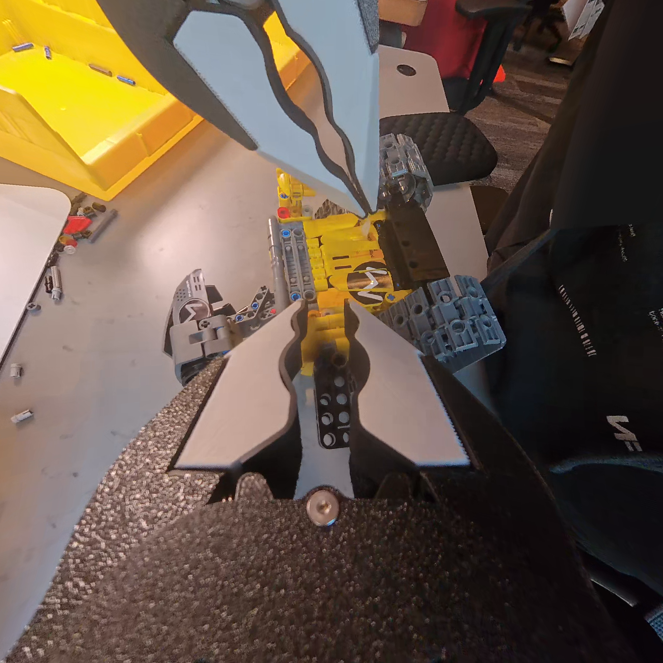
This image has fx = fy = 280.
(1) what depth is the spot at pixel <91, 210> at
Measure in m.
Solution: 0.275 metres
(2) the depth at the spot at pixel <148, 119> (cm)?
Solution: 27.2 centimetres
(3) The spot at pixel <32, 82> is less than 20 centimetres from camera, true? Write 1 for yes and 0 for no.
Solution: 0
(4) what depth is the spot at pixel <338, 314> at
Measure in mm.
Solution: 146 millimetres
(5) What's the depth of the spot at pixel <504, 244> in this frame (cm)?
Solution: 26.4 centimetres
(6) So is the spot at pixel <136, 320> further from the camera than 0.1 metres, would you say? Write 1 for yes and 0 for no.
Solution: 1
